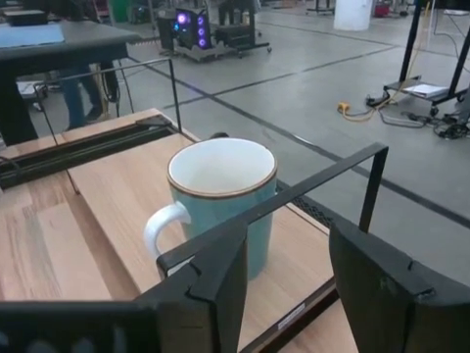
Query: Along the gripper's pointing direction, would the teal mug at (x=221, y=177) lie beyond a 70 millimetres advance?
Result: Yep.
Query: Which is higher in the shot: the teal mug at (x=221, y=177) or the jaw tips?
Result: The teal mug at (x=221, y=177).
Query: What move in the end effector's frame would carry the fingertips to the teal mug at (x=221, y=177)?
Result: 4.4 centimetres left; 4.1 centimetres down; 16.3 centimetres forward.
